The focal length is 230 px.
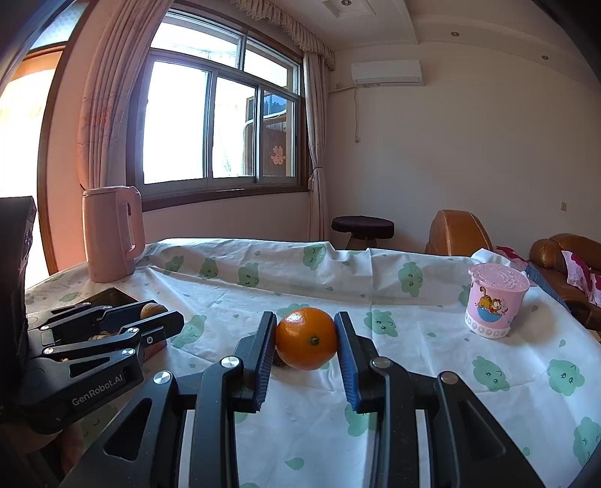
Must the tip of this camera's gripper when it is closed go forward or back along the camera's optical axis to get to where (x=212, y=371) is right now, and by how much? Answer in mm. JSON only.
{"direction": "back", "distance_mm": 59}

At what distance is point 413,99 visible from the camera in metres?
1.78

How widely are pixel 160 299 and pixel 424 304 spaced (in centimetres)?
44.5

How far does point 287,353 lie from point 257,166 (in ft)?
6.38

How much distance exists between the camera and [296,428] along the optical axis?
15.1cm

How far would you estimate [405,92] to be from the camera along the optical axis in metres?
1.80

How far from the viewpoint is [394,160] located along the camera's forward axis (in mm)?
2111

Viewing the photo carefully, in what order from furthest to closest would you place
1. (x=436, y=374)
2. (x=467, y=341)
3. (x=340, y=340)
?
(x=467, y=341) > (x=436, y=374) > (x=340, y=340)

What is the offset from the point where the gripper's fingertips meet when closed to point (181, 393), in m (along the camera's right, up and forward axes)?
(-0.043, -0.011, -0.067)

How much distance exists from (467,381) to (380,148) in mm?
2453

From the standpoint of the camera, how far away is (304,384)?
20.0cm

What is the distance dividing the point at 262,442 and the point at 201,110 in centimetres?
178.2

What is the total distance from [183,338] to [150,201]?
3.780 feet

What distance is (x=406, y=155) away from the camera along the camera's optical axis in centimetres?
202.4

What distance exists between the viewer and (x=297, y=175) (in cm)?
228.1

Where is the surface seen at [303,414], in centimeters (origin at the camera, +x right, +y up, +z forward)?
(0.0, -13.4, 16.5)

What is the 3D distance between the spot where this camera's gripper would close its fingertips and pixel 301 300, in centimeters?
23.8

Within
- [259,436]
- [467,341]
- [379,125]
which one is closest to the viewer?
[259,436]

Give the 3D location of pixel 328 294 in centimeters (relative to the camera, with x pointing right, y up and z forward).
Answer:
(4.1, -5.8, 37.1)

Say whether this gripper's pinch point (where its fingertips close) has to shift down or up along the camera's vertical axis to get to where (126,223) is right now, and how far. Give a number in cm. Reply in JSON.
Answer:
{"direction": "up", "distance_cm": 12.0}

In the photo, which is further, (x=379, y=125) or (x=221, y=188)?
(x=379, y=125)

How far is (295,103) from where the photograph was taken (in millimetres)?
2035

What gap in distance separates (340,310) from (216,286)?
0.22 m

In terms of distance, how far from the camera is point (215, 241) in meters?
0.48

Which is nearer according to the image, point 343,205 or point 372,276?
point 372,276

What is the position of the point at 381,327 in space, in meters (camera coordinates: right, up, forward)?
(0.104, -0.092, 0.286)

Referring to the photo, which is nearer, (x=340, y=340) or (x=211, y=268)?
(x=340, y=340)
